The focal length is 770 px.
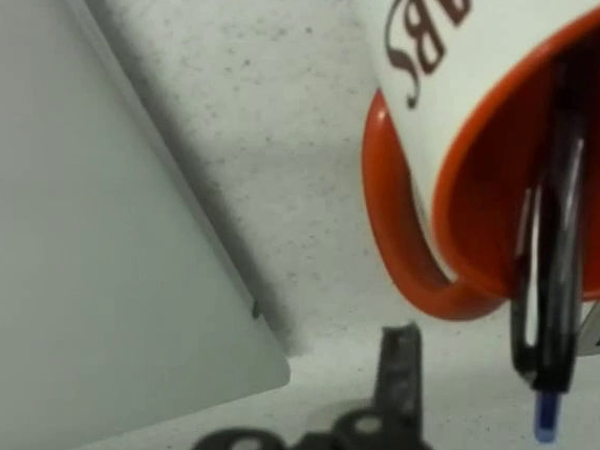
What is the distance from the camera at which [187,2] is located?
208 mm

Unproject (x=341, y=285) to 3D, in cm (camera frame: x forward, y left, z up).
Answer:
(31.5, -1.7, -2.5)

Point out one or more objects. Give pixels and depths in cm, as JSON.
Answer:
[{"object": "pen", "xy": [553, 274], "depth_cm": 14.7}]

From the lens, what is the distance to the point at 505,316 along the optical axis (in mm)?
354

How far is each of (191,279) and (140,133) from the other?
0.213ft

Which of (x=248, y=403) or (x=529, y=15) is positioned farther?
(x=248, y=403)

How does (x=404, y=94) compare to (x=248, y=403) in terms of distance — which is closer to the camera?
(x=404, y=94)

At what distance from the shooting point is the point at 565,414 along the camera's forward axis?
419 mm

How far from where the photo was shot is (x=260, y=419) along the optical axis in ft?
1.288

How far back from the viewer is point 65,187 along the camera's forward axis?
22.8 centimetres

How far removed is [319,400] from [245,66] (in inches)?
8.36

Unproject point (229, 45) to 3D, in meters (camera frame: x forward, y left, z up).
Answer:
(0.219, 0.018, 0.049)

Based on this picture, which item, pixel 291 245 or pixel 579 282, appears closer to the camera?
pixel 579 282

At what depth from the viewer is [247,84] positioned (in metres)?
0.230

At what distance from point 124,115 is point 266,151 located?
5.1 centimetres

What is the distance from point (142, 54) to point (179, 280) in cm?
8.2

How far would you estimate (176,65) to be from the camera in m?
0.222

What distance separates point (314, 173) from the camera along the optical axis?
0.861ft
